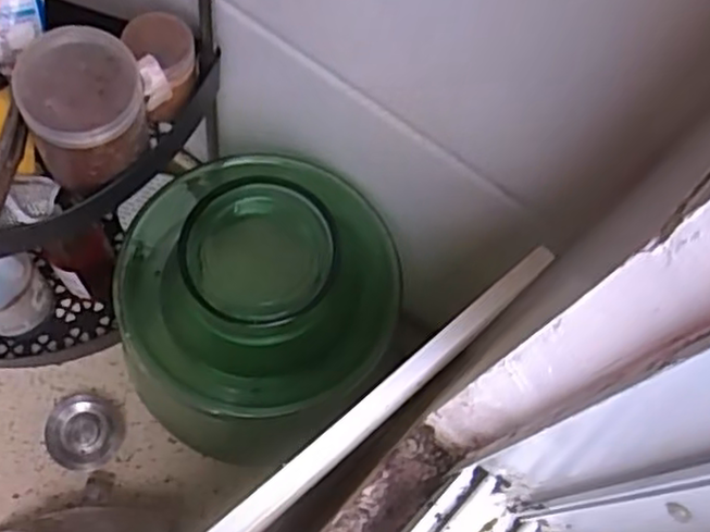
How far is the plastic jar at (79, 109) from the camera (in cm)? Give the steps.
Edge pixels: (49, 30), (120, 174)
Actual size ≈ 11.2 cm
Size in the image = √((120 - 49)² + (174 - 30)²) = 161 px
Focal length ≈ 760 px
Depth = focal length · actual size / size in the image = 760 · 11.2 / 161 = 52.9 cm
